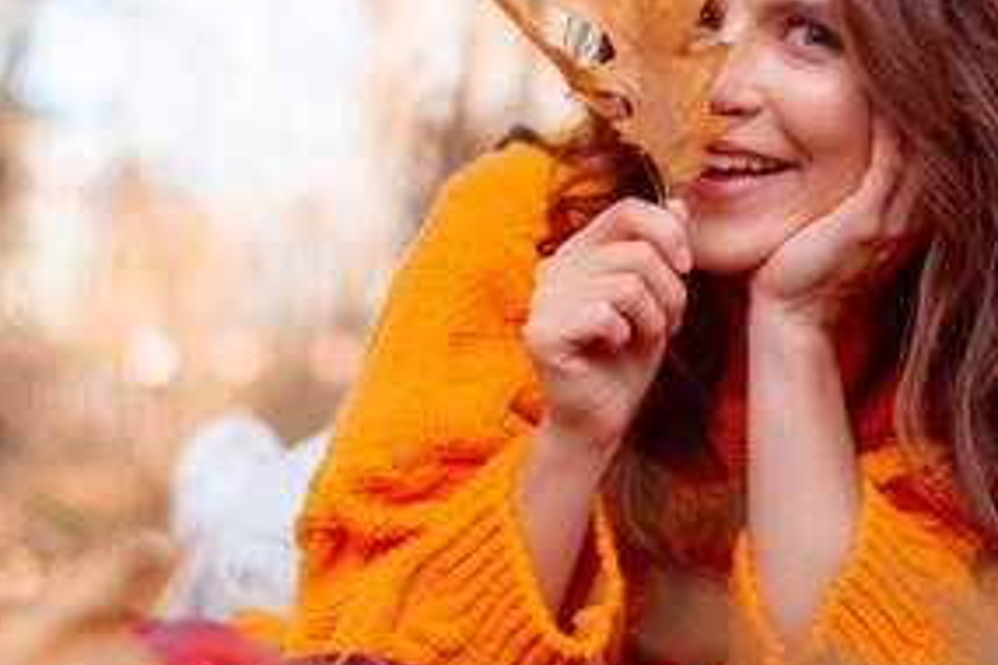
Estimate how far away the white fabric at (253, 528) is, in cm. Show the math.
Opposite edges: (256, 416), (213, 620)
Physical size ≈ 33.7 cm
Size in pixels = √((256 − 213)² + (620 − 416)²) = 208 px
Focal length ≈ 2210 px
Distance from the camera = focal length × physical size / size in pixels = 2210 × 33.7 / 208 = 358.1 cm
